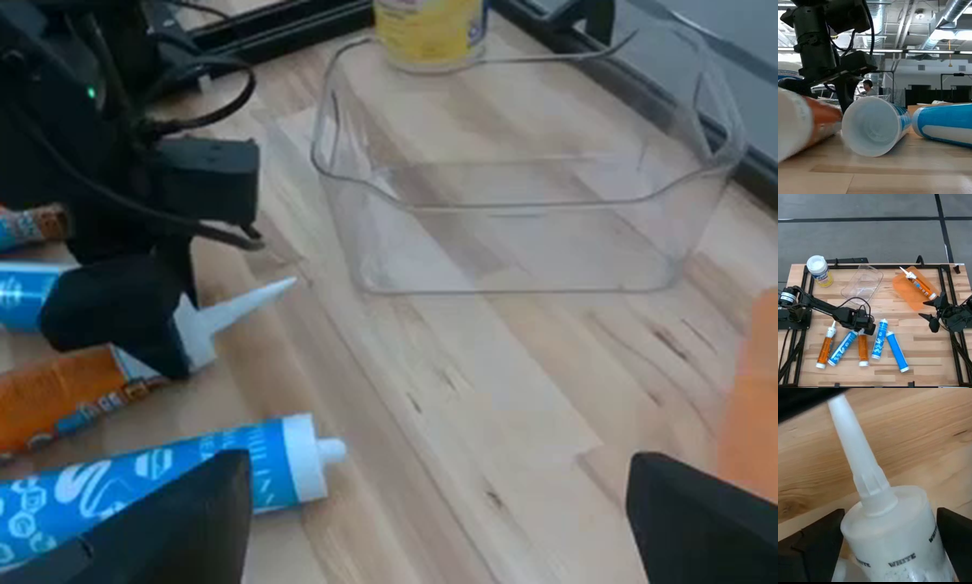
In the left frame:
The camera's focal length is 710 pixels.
Q1. In which direction and by how much should the end effector translate sideways to align with the nozzle at (245, 300) in m?
A1. Left by 0.099 m.

Q2. What is the forward (approach-axis) distance from the jaw tips to the nozzle at (245, 300) in m?
A2. 0.371 m.

